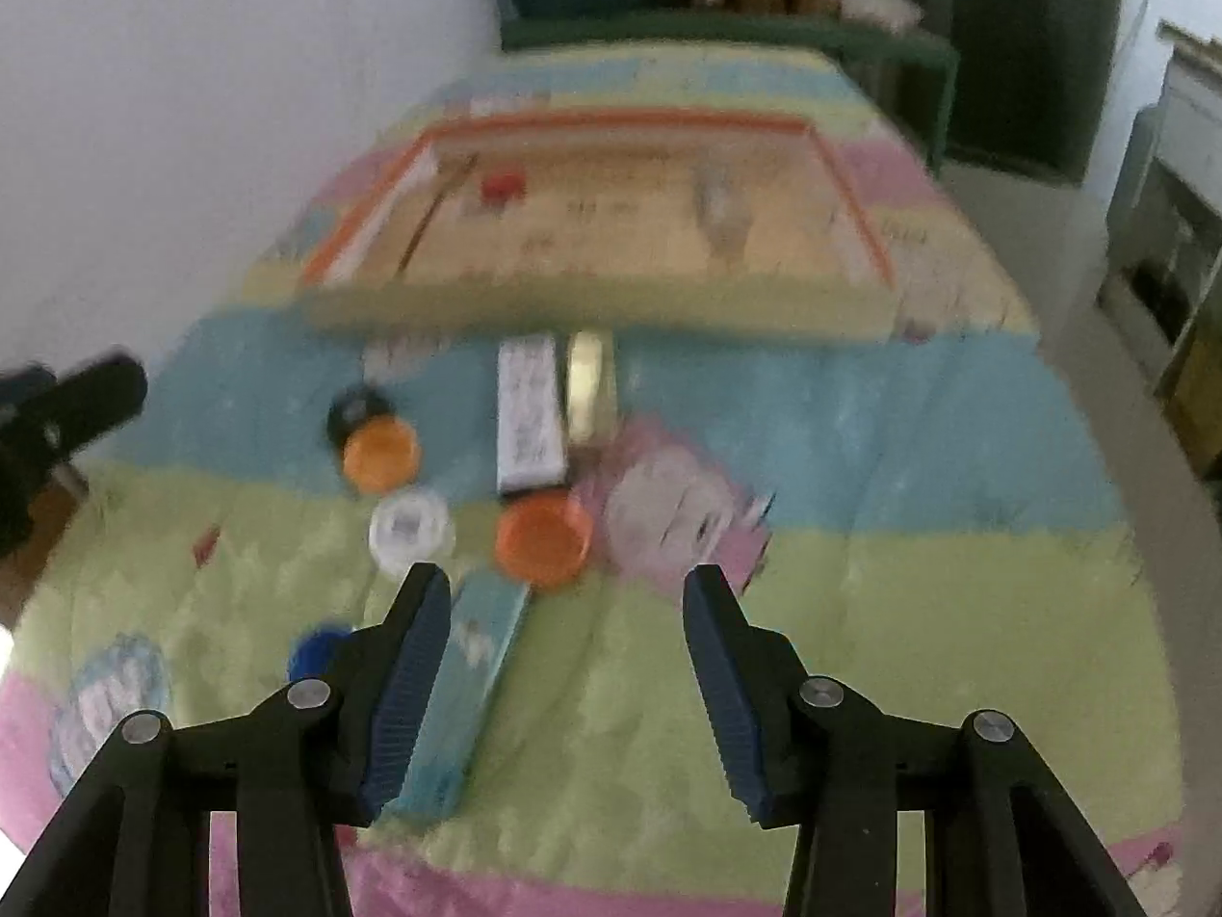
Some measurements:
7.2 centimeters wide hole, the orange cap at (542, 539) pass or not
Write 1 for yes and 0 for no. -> 1
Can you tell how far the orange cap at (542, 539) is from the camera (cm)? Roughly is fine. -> 20 centimeters
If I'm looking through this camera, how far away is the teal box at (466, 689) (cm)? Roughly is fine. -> 16 centimeters
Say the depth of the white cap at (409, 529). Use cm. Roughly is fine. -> 20 centimeters
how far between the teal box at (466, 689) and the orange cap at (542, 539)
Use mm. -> 57 millimeters
